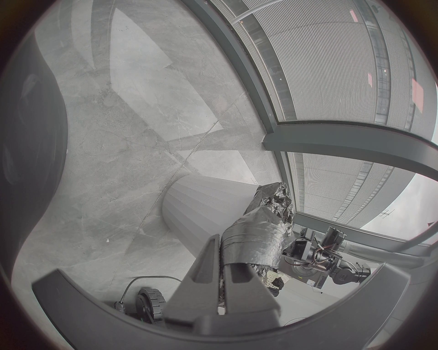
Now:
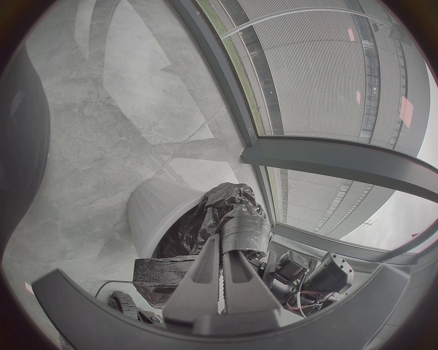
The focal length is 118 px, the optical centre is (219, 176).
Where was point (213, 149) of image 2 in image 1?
[237, 136]
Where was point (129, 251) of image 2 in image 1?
[158, 244]
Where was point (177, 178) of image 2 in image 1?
[205, 166]
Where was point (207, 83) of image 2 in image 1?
[225, 70]
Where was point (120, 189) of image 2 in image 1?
[148, 180]
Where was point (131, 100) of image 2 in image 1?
[153, 89]
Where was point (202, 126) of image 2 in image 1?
[225, 113]
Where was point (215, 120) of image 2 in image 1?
[237, 107]
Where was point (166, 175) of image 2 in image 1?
[194, 164]
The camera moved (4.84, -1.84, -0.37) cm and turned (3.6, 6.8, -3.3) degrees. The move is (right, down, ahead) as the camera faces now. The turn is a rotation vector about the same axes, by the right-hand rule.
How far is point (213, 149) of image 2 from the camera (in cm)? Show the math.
Match in image 1: (237, 136)
Lens distortion: small
With the camera's turn undone = (237, 136) rotated by (-3.6, -6.8, 3.3) degrees = (225, 145)
Shift in x = 225 - 213 = 12 px
Pixels from centre = 225 - 219 = 6 px
Depth = (focal length * move right - pixels from centre * move ahead) / shift = (118 * 4.84 - 6 * (-0.37)) / 12 = (571.12 - (-2.22)) / 12 = 573.34 / 12 = 47.8 cm
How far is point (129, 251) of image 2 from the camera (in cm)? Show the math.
Match in image 1: (158, 244)
Lens distortion: too large to triangulate
Depth by eye ~ 27.5 cm
